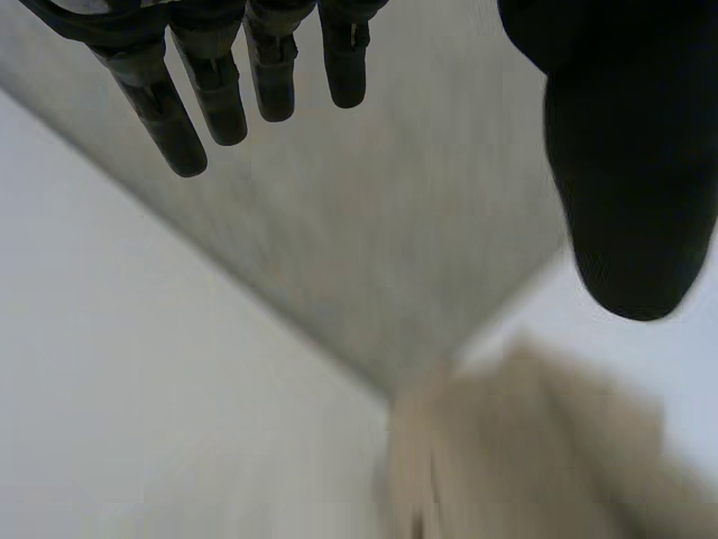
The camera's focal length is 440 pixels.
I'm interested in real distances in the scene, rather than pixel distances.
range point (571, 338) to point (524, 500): 0.216 meters
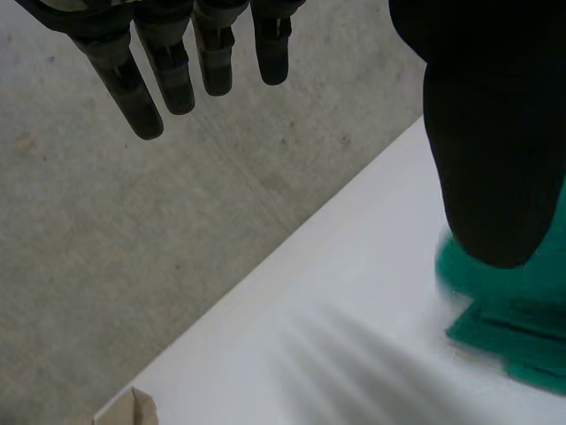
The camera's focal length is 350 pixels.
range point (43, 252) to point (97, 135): 0.211 meters
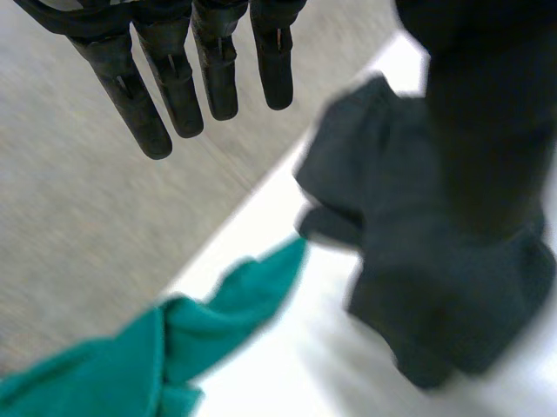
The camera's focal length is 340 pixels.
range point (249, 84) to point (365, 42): 0.334 meters
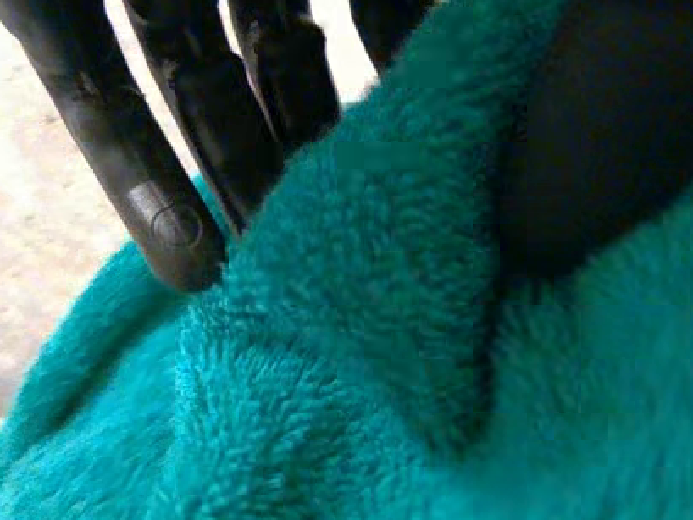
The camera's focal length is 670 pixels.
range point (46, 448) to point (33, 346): 0.256 meters
